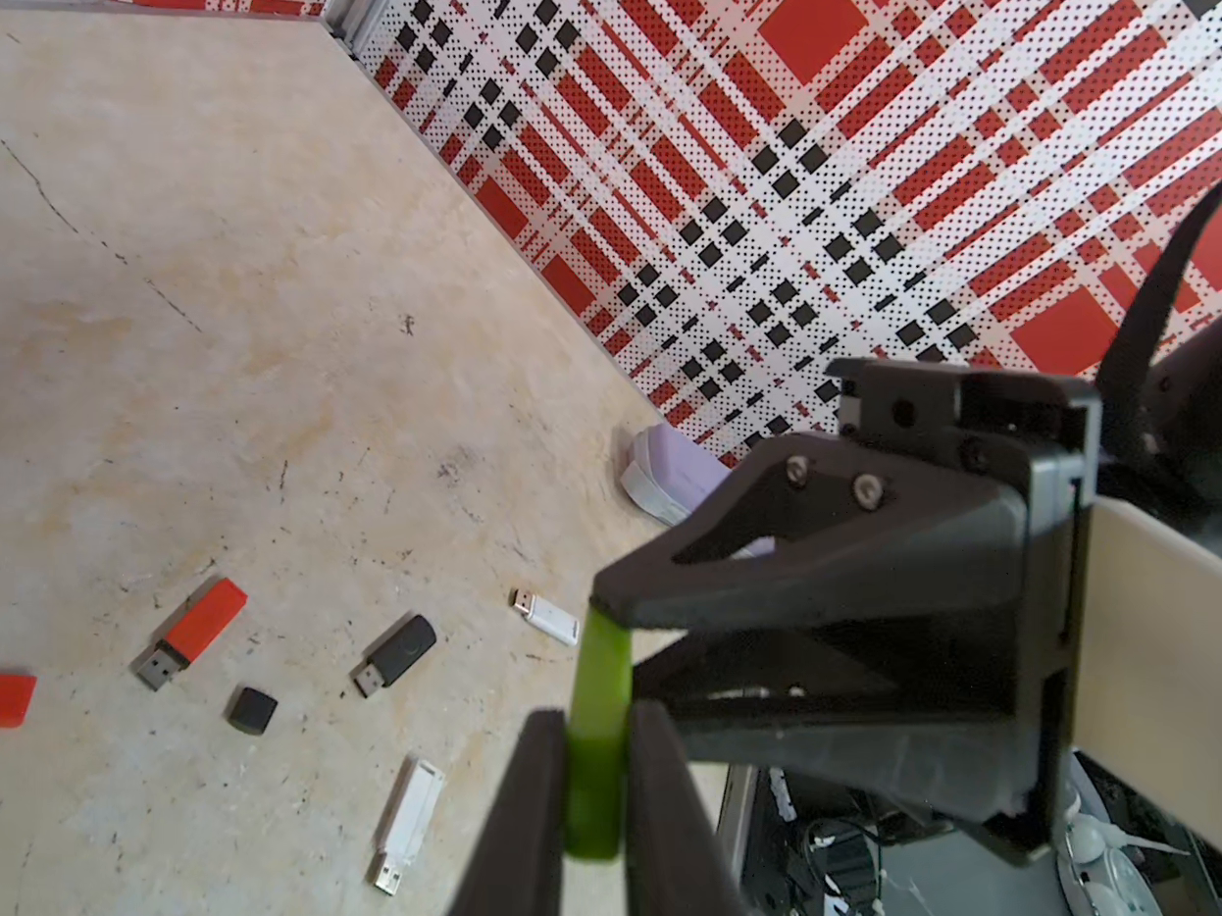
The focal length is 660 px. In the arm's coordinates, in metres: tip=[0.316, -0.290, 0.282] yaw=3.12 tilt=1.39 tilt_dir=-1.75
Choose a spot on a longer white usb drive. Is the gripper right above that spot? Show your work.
Longer white usb drive: at (408, 815)
Where the gripper would land: (591, 741)
Gap right in the picture ≈ 0.101 m (measured in the arm's xy plane; from this camera angle, the point appears left of the landing spot)
Gap up in the picture ≈ 0.073 m (measured in the arm's xy plane; from this camera angle, the point appears below the landing spot)
Picture right, in the arm's axes = (cos(yaw), sin(yaw)) = (cos(3.12), sin(3.12)) = (-1.000, 0.022)
Picture up, in the arm's axes = (-sin(yaw), cos(yaw)) = (-0.022, -1.000)
Move = gap right × picture right + gap up × picture up = 0.101 × (-1.000, 0.022) + 0.073 × (-0.022, -1.000) = (-0.103, -0.071) m
New position = tip + move = (0.316, -0.290) + (-0.103, -0.071) = (0.213, -0.361) m
Distance to move = √((-0.103)² + (-0.071)²) = 0.125 m
Lined up (within 0.02 m)? 0.125 ≥ 0.02, so no
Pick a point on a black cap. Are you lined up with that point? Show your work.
Black cap: at (252, 709)
Where the gripper would land: (591, 741)
Gap right in the picture ≈ 0.013 m (measured in the arm's xy plane; from this camera angle, the point appears left of the landing spot)
Gap up in the picture ≈ 0.097 m
Picture right, in the arm's axes = (cos(yaw), sin(yaw)) = (cos(3.12), sin(3.12)) = (-1.000, 0.022)
Picture up, in the arm's axes = (-sin(yaw), cos(yaw)) = (-0.022, -1.000)
Move = gap right × picture right + gap up × picture up = 0.013 × (-1.000, 0.022) + 0.097 × (-0.022, -1.000) = (-0.015, -0.097) m
New position = tip + move = (0.316, -0.290) + (-0.015, -0.097) = (0.301, -0.387) m
Distance to move = √((-0.015)² + (-0.097)²) = 0.098 m
Lined up (within 0.02 m)? 0.098 ≥ 0.02, so no
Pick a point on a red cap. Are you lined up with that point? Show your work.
Red cap: at (1, 699)
Where the gripper would land: (591, 741)
Gap right in the picture ≈ -0.077 m
Gap up in the picture ≈ 0.076 m
Picture right, in the arm's axes = (cos(yaw), sin(yaw)) = (cos(3.12), sin(3.12)) = (-1.000, 0.022)
Picture up, in the arm's axes = (-sin(yaw), cos(yaw)) = (-0.022, -1.000)
Move = gap right × picture right + gap up × picture up = -0.077 × (-1.000, 0.022) + 0.076 × (-0.022, -1.000) = (0.075, -0.078) m
New position = tip + move = (0.316, -0.290) + (0.075, -0.078) = (0.391, -0.368) m
Distance to move = √(0.075² + (-0.078)²) = 0.108 m
Lined up (within 0.02 m)? 0.108 ≥ 0.02, so no
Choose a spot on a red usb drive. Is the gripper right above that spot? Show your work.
Red usb drive: at (194, 635)
Where the gripper would land: (591, 741)
Gap right in the picture ≈ -0.024 m
Gap up in the picture ≈ 0.118 m
Picture right, in the arm's axes = (cos(yaw), sin(yaw)) = (cos(3.12), sin(3.12)) = (-1.000, 0.022)
Picture up, in the arm's axes = (-sin(yaw), cos(yaw)) = (-0.022, -1.000)
Move = gap right × picture right + gap up × picture up = -0.024 × (-1.000, 0.022) + 0.118 × (-0.022, -1.000) = (0.021, -0.119) m
New position = tip + move = (0.316, -0.290) + (0.021, -0.119) = (0.337, -0.409) m
Distance to move = √(0.021² + (-0.119)²) = 0.121 m
Lined up (within 0.02 m)? 0.121 ≥ 0.02, so no
